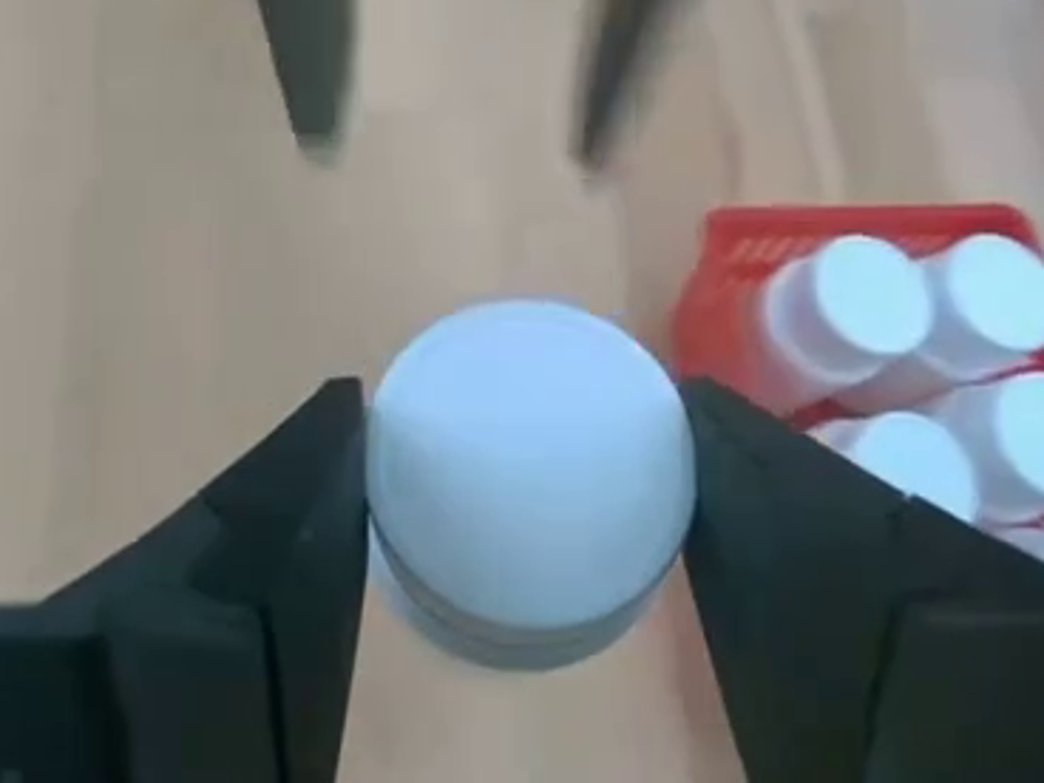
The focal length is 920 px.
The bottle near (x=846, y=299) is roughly 46 mm across.
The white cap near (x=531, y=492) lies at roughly 94 mm from the camera.
